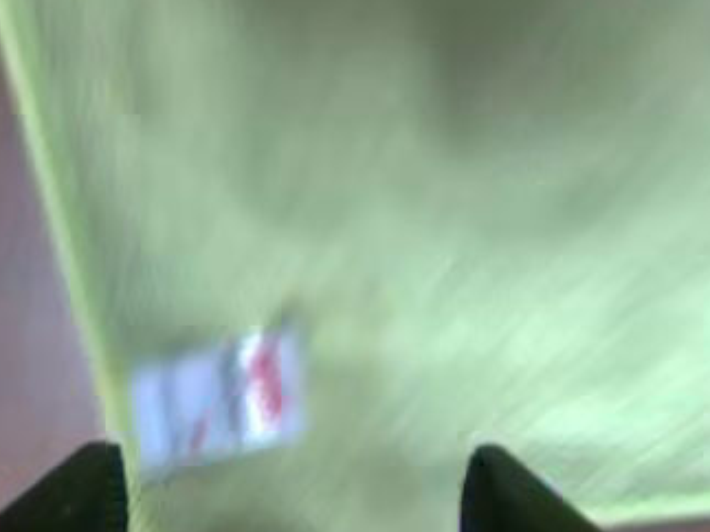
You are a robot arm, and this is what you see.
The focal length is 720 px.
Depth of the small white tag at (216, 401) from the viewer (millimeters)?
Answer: 156 millimeters.
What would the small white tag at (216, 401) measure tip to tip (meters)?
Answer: 0.041 meters.
